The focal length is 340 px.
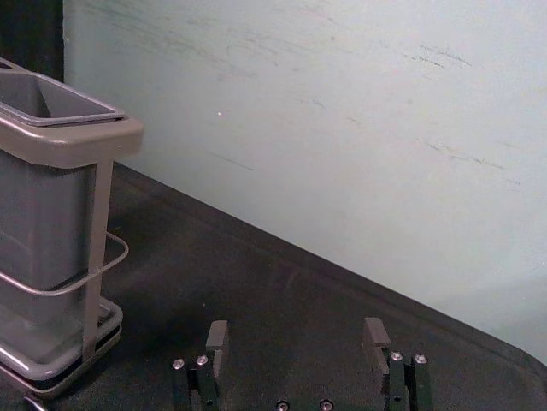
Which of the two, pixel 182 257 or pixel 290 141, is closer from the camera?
pixel 182 257

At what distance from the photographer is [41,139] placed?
0.414 feet

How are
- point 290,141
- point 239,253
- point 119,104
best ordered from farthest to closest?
1. point 119,104
2. point 290,141
3. point 239,253

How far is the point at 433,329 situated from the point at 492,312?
437 mm

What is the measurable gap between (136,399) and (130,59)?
0.737 metres

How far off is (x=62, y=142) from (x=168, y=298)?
0.201 meters

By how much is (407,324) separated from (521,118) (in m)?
0.435

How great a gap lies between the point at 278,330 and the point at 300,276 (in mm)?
88

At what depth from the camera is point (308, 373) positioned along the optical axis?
0.274 m

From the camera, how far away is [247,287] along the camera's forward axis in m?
0.343

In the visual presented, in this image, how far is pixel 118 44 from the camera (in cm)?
74.5

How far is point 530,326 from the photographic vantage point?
0.680m

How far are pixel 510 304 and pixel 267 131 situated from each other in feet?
2.002

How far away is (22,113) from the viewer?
0.133m

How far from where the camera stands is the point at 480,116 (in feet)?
1.899

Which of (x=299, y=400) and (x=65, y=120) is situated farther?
(x=299, y=400)

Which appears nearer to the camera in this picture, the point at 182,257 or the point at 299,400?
the point at 299,400

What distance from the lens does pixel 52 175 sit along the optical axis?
5.63 inches

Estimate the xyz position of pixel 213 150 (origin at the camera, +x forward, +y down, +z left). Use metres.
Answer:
(0.766, -0.127, 0.136)

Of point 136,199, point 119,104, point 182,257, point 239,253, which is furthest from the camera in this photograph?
point 119,104

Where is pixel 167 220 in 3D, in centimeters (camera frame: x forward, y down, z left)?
(40.2, 1.7, 12.5)

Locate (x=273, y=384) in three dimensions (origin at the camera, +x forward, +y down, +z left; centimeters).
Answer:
(25.7, 13.6, -0.1)

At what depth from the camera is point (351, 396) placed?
26.8 centimetres
